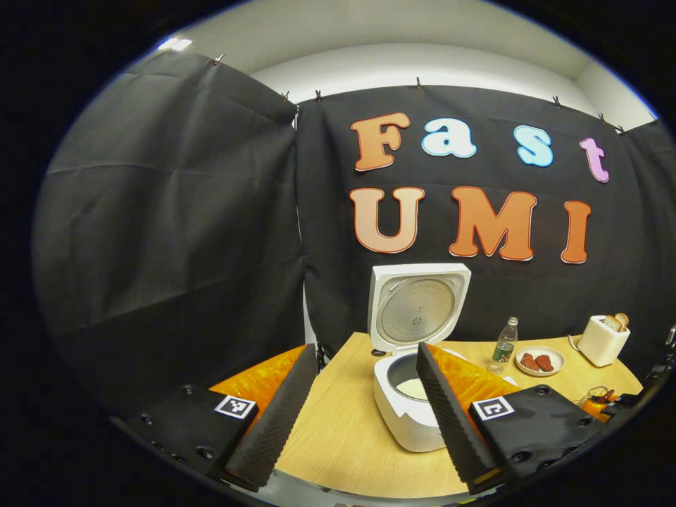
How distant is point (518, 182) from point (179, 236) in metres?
1.222

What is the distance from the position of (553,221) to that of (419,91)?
906 mm

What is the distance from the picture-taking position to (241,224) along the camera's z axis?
0.777 metres

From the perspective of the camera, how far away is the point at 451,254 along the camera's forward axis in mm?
812

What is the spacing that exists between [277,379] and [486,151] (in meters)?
1.023

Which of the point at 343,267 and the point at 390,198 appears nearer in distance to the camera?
the point at 390,198

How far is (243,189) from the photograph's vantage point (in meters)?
0.776

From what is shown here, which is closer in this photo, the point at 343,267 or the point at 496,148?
the point at 496,148

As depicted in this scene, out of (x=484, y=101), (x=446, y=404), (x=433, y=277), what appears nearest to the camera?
(x=446, y=404)

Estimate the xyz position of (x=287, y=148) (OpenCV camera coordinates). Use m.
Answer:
(-0.265, -0.588, 0.989)

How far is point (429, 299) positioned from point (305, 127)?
108.7 cm

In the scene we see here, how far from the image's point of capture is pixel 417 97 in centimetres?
76.4

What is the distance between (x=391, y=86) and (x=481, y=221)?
2.869 ft

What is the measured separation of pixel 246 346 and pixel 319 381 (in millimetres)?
347

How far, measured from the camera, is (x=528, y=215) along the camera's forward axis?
2.106ft

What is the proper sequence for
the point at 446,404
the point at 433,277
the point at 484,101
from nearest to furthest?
the point at 446,404, the point at 433,277, the point at 484,101

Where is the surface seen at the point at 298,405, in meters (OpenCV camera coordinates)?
(-0.026, 0.097, 0.099)

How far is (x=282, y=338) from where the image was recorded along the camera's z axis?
0.960 m

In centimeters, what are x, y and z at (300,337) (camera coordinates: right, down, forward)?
(-20.6, 49.3, 108.7)

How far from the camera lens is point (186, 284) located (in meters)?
0.566

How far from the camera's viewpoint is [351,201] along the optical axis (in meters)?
0.990

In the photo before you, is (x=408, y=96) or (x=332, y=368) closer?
(x=332, y=368)

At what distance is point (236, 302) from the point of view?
29.23 inches
